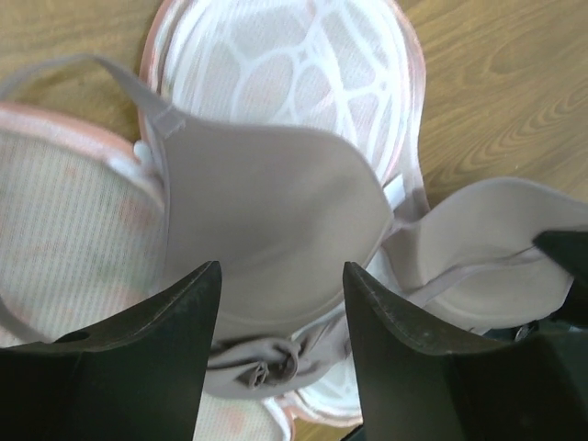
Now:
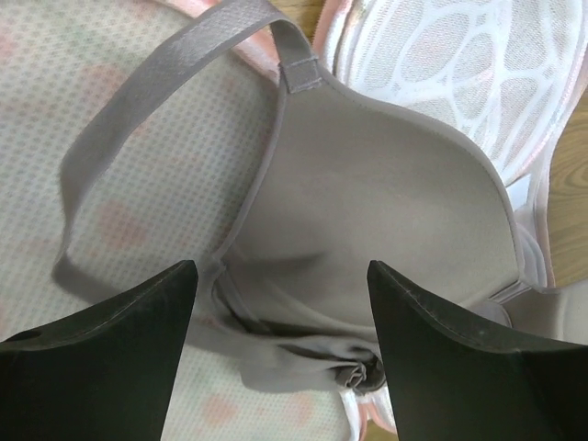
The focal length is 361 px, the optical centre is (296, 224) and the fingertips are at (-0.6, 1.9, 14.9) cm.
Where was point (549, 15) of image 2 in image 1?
[363, 39]
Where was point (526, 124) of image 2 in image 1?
[382, 132]
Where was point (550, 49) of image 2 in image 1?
[376, 65]
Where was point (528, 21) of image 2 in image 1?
[348, 48]
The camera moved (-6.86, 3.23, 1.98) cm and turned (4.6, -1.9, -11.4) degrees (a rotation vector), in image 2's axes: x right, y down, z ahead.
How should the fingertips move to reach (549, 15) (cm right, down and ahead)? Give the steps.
In image 1: (363, 39)
Lens distortion: small
Without the rotation = (363, 39) rotated by (-4.6, 1.9, 11.4) degrees = (404, 90)
Parallax in x = 404 - 549 = -145 px
Pixels from centre = 404 - 296 = 108 px
Depth = (focal length * move right - pixels from centre * move ahead) / parallax = (361 * (-6.86) - 108 * 1.98) / (-145) = (-2476.46 - 213.84) / (-145) = -2690.3 / (-145) = 18.6 cm
Right of the camera ~ 13.2 cm
Down from the camera ~ -10.9 cm
From the fingertips = (right, down, depth) - fingertips = (13.2, -10.9, 18.6) - (-0.6, 1.9, 14.9) = (13.8, -12.8, 3.7) cm
Between the fingers? no
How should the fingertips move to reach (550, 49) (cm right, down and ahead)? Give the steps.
In image 1: (376, 65)
Lens distortion: small
Without the rotation = (376, 65) rotated by (-4.6, 1.9, 11.4) degrees = (413, 117)
Parallax in x = 413 - 550 = -137 px
Pixels from centre = 413 - 296 = 117 px
Depth = (focal length * move right - pixels from centre * move ahead) / parallax = (361 * (-6.86) - 117 * 1.98) / (-137) = (-2476.46 - 231.66) / (-137) = -2708.12 / (-137) = 19.8 cm
Right of the camera ~ 14.2 cm
Down from the camera ~ -9.8 cm
From the fingertips = (right, down, depth) - fingertips = (14.2, -9.8, 19.8) - (-0.6, 1.9, 14.9) = (14.8, -11.7, 4.9) cm
Between the fingers? no
